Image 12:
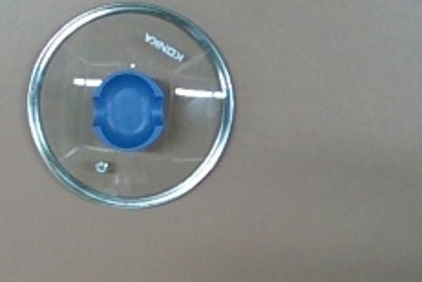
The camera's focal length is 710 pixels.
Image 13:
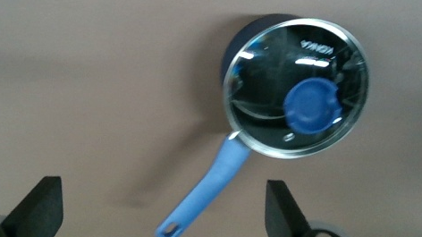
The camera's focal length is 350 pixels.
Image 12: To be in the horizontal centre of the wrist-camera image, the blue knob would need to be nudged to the right.
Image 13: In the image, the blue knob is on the right.
